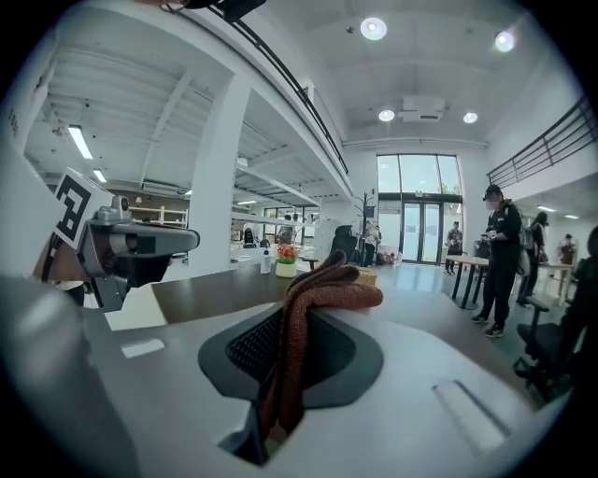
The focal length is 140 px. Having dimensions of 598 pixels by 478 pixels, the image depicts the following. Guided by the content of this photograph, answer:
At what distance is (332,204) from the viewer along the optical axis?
17.961 feet

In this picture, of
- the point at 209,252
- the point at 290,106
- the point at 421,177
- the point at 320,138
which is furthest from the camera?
the point at 421,177

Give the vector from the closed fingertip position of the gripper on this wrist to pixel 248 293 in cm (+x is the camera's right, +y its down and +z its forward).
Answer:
(-20.6, 19.7, 44.8)

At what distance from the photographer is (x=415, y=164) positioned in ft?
13.315

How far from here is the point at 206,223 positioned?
836mm

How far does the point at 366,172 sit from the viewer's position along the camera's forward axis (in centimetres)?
483.7

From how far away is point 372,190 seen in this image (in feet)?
15.696

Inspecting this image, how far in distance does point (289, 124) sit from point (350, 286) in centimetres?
202.8

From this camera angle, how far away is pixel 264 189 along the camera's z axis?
1.843 meters

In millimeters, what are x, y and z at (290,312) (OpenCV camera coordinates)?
(-6, 56, 95)

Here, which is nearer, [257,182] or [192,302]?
[192,302]

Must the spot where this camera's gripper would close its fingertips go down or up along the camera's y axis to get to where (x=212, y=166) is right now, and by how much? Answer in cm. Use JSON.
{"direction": "up", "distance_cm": 50.1}

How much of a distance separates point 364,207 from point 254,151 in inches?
94.68

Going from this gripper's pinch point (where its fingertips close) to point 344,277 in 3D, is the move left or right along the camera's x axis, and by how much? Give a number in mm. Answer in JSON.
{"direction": "right", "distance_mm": 43}

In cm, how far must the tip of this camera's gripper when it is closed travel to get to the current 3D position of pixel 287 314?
1.3

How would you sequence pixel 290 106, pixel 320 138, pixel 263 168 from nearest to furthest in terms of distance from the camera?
pixel 290 106 → pixel 320 138 → pixel 263 168

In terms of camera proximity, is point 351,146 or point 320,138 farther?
point 351,146

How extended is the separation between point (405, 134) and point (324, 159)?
13.265 feet

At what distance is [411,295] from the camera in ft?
1.836

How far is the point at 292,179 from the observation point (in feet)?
13.360

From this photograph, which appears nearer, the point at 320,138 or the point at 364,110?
the point at 320,138

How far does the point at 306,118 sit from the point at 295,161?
1.257 metres

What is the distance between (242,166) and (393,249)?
517.2cm

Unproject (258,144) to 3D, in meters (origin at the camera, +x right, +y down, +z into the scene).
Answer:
(-0.743, -1.695, 2.313)

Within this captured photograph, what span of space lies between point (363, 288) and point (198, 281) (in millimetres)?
753

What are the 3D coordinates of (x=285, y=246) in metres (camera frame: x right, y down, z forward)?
(-0.071, 0.067, 0.782)

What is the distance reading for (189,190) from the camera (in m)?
4.159
